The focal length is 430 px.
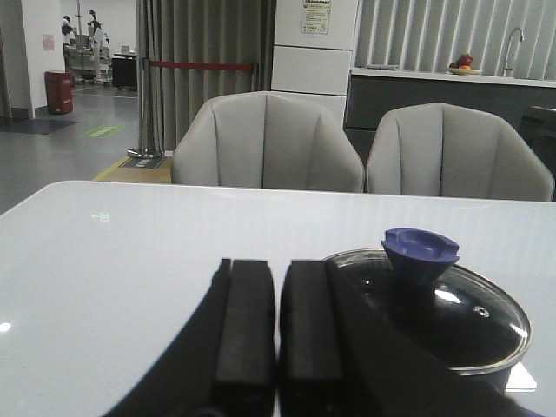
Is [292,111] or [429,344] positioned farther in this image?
[292,111]

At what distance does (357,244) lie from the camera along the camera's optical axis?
660 millimetres

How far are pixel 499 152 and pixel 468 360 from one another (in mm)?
1016

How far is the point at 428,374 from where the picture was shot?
0.070 m

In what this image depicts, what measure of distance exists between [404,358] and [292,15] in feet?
10.242

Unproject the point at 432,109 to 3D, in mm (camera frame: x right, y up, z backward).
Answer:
(433, 228, -1211)

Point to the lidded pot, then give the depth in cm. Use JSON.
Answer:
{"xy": [486, 374], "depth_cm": 26.8}

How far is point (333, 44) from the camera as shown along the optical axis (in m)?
2.995

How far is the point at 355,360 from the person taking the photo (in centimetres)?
7.4

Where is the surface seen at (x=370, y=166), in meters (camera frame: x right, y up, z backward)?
(0.234, 0.062, -1.089)

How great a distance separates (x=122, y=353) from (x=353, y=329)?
375 mm

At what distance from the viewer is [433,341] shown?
0.288 meters

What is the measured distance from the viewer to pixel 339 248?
640mm

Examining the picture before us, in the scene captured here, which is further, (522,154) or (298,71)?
(298,71)

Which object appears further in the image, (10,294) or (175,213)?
(175,213)

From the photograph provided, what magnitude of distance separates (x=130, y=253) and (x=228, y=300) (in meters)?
0.531

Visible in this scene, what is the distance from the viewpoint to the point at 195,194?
0.828 meters

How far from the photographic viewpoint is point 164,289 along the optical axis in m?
0.506
